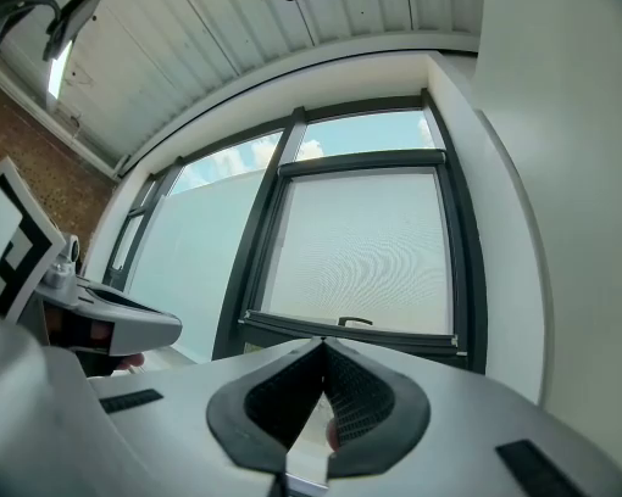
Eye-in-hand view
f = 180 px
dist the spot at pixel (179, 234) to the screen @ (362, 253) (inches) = 55
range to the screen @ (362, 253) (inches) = 29
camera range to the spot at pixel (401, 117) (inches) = 40
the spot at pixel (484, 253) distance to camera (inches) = 18
